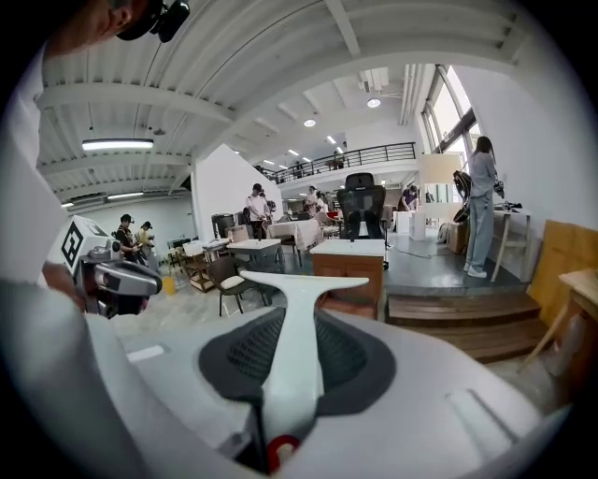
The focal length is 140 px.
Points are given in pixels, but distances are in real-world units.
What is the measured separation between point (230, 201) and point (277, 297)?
326.9cm

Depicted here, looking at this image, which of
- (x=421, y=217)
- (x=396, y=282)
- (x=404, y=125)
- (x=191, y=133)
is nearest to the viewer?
(x=396, y=282)

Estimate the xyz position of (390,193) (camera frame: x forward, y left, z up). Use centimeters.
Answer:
(662.0, -486.9, 248.0)

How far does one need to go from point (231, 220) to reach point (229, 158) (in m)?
2.023

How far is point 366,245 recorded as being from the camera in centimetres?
121.9

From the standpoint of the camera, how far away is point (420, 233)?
275.5cm

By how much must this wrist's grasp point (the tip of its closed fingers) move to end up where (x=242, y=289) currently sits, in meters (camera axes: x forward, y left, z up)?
(1.419, 0.643, -0.523)

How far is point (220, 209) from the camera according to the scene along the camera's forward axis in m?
3.589

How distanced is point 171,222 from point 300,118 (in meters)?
7.742

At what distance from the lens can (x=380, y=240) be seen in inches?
50.97

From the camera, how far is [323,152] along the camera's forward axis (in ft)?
22.800

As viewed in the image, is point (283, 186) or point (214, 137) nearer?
point (214, 137)

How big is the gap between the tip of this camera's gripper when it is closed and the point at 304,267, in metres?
2.216

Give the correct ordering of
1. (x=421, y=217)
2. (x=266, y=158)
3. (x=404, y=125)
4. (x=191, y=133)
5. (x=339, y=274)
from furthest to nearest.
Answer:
(x=266, y=158) → (x=404, y=125) → (x=421, y=217) → (x=191, y=133) → (x=339, y=274)

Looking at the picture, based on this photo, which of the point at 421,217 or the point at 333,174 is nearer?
the point at 421,217

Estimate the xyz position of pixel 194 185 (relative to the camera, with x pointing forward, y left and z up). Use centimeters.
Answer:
(285.0, 250.6, 130.0)

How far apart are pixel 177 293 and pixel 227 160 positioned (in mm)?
3853

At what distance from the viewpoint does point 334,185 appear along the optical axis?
7.301 metres

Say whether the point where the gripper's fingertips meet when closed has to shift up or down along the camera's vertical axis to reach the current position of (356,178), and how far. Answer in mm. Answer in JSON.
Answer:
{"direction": "up", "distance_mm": 727}

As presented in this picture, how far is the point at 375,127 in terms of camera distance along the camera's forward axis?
5320 mm

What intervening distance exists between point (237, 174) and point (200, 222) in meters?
2.179

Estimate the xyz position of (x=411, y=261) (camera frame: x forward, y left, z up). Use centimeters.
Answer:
(183.3, -173.2, -33.6)

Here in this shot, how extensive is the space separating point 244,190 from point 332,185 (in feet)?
15.739

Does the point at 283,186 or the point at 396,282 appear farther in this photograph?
the point at 283,186

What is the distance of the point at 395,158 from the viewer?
5.336 m

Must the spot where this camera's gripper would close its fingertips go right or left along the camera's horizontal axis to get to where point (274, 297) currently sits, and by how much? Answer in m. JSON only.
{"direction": "left", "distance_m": 0.354}

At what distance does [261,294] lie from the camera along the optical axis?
189.6cm
